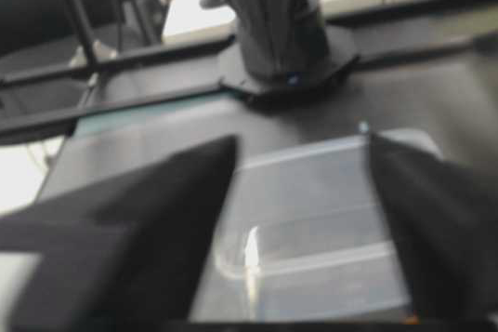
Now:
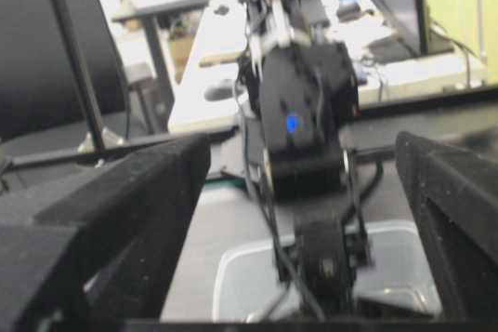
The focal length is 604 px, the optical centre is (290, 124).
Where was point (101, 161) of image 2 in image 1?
[95, 75]
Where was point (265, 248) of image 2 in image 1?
[267, 162]
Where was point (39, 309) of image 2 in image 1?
on the gripper
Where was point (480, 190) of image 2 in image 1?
on the gripper
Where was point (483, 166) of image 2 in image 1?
on the gripper
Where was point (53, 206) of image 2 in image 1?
on the gripper
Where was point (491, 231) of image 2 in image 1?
on the gripper
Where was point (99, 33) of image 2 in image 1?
out of view
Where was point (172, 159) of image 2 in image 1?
on the gripper
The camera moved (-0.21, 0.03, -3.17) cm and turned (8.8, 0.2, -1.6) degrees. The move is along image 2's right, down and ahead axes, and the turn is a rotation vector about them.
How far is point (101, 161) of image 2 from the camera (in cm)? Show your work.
Match in image 1: (95, 75)
Lens distortion: small
With the camera's turn undone = (95, 75) rotated by (-8.8, -0.2, 1.6) degrees = (93, 162)
Disparity in x = 93 - 101 = -8 px, too small to triangulate
Depth ≈ 95.1 cm
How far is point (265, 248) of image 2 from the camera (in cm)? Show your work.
Match in image 1: (267, 162)
Lens distortion: small
With the camera's turn undone = (267, 162) rotated by (-8.8, -0.2, 1.6) degrees = (262, 256)
Disparity in y = 256 - 248 = 8 px, too small to triangulate
Depth ≈ 56.0 cm
